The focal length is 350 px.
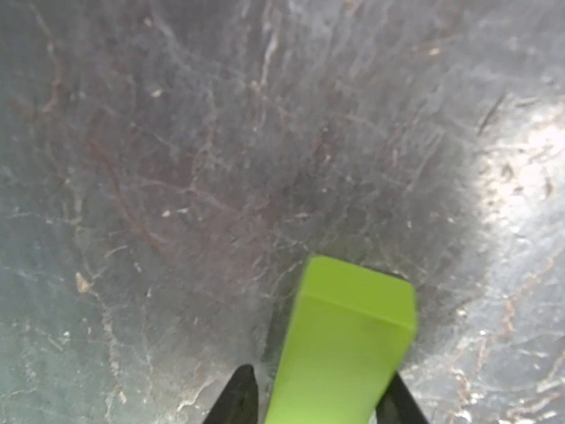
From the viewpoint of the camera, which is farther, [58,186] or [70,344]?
[70,344]

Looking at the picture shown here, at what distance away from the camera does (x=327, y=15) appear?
0.061 metres

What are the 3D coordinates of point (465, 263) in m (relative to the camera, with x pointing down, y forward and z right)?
(0.011, 0.077, 0.043)

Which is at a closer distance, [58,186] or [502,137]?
[502,137]

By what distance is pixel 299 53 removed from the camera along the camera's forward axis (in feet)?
0.212

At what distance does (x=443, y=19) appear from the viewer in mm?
56

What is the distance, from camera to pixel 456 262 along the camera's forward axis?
78 mm

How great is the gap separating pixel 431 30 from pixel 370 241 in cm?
4.3

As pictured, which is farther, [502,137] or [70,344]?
[70,344]

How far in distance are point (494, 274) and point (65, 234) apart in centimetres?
11.1

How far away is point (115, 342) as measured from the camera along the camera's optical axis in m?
0.121

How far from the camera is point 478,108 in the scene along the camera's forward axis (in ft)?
0.202

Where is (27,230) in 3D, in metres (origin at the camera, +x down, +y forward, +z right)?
(0.004, 0.106, -0.070)

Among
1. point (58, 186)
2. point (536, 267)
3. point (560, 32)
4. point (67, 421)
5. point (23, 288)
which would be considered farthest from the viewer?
point (67, 421)

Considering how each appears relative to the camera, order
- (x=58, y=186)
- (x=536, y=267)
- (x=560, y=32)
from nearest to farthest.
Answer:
(x=560, y=32) < (x=536, y=267) < (x=58, y=186)

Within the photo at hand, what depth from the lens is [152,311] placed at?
0.110 meters

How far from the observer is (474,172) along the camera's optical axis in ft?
0.220

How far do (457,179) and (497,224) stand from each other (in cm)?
1.4

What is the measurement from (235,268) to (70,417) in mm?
108

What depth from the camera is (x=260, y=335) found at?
10.4cm

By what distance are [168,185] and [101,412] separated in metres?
0.104

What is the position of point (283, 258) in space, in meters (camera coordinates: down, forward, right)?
(0.011, 0.089, 0.001)

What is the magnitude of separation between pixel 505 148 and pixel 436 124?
0.014 metres
